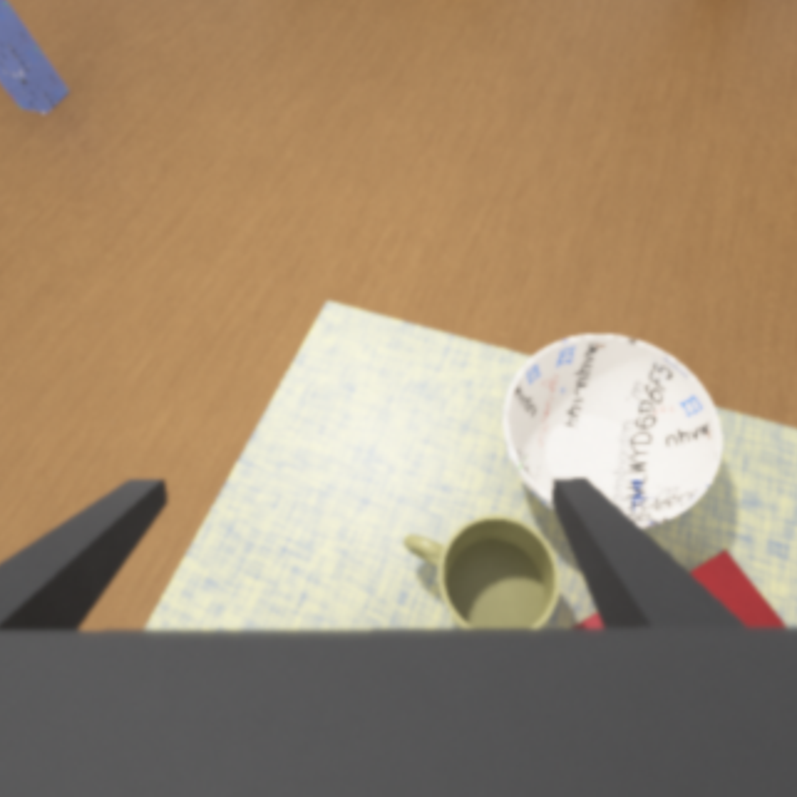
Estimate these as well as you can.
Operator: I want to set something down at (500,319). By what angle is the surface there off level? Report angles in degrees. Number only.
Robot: 0
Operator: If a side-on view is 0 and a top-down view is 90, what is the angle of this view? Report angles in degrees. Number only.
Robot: 62
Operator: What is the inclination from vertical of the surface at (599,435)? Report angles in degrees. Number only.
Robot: 90
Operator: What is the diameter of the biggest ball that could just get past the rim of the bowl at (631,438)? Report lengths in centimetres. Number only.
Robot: 14.2
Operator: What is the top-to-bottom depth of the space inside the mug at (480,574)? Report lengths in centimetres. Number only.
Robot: 6.2
